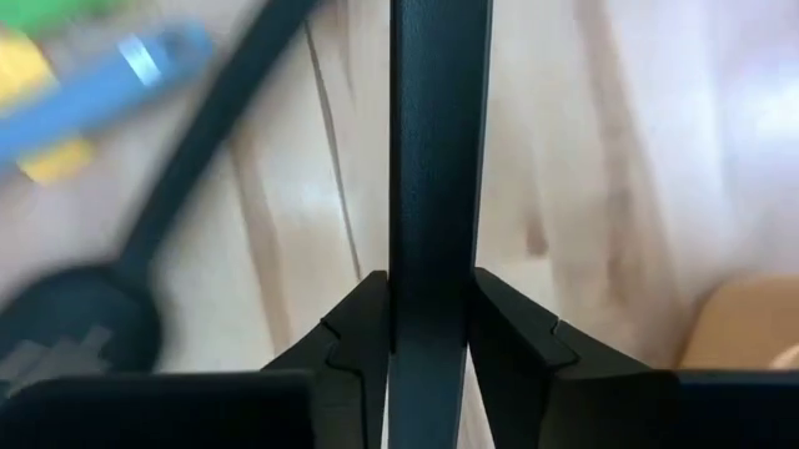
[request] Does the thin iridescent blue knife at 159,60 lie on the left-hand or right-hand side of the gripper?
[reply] left
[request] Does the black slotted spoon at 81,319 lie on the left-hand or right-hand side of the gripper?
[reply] left
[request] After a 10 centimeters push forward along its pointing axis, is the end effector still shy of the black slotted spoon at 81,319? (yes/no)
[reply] No
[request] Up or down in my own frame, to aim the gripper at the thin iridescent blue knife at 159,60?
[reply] up
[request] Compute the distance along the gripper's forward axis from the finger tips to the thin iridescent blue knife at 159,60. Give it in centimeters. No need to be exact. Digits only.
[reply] 8
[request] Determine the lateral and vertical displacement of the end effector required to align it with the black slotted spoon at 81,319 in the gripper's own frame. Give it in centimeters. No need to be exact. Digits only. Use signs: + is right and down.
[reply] (-15, 5)
